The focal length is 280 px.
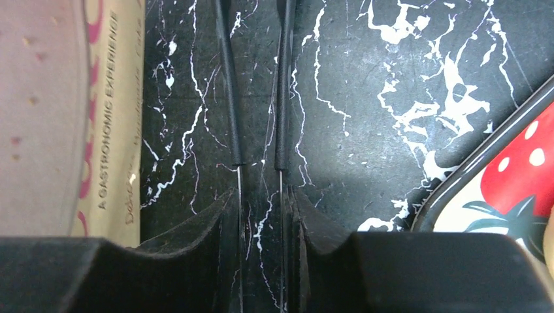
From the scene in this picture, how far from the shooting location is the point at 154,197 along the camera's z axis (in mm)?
173

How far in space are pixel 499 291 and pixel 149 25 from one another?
0.705 feet

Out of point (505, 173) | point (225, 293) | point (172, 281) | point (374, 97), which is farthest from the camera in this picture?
point (374, 97)

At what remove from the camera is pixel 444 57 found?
0.465ft

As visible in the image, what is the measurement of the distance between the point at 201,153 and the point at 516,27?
17.5 cm

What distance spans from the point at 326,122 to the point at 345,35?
5.0cm

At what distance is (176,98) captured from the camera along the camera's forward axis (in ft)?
0.576

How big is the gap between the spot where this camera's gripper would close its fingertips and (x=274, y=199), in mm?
10

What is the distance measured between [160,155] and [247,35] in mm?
90

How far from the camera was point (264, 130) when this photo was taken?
0.160 meters

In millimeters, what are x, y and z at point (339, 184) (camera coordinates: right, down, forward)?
(32, 13, 148)

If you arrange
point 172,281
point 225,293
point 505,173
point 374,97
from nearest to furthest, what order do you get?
point 172,281
point 225,293
point 505,173
point 374,97

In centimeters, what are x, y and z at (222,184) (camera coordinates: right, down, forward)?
(-3.2, 1.5, 16.3)

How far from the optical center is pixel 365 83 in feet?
0.491

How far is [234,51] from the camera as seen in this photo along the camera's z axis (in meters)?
0.169

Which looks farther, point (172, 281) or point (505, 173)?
point (505, 173)

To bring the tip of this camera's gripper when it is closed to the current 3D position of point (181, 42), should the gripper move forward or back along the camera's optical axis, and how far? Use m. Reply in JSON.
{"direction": "forward", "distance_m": 0.029}

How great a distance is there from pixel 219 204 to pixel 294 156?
0.058 meters

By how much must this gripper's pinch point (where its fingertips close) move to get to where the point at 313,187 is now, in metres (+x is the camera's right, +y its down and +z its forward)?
(0.028, -0.002, 0.002)

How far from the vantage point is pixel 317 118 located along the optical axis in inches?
6.07

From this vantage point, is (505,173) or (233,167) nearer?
(505,173)

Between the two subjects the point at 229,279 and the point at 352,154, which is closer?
the point at 229,279

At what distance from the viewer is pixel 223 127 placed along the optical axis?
0.546 ft

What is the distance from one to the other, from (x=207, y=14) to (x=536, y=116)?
0.178 metres

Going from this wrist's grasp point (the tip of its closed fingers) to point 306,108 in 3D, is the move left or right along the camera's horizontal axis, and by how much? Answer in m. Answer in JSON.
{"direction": "right", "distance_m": 0.024}

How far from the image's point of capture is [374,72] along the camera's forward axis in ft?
0.489

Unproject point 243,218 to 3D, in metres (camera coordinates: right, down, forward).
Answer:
(-0.019, 0.033, 0.159)
